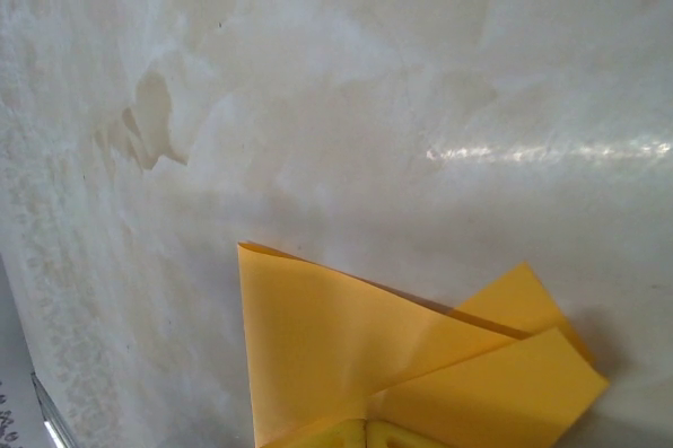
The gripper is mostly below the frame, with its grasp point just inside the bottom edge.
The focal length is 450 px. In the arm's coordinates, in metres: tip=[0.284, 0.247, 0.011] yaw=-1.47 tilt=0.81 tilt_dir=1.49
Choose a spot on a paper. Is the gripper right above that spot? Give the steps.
Paper: at (332, 339)
Where the gripper would land: (371, 438)
Offset right in the image ≈ -0.010 m
Offset up in the image ≈ 0.020 m
Image right, in the arm's axes = (cos(yaw), sin(yaw)) = (cos(-1.47), sin(-1.47)) = (0.101, -0.995)
Image up, in the arm's axes = (-sin(yaw), cos(yaw)) = (0.995, 0.101)
Move = offset right · image right + offset up · image up = -0.010 · (0.101, -0.995) + 0.020 · (0.995, 0.101) = (0.019, 0.012) m
New position = tip + move = (0.284, 0.247) + (0.019, 0.012) = (0.303, 0.259) m
Length of the move = √(0.019² + 0.012²) = 0.022 m
Lined up (within 0.02 m)? 0.022 ≥ 0.02, so no
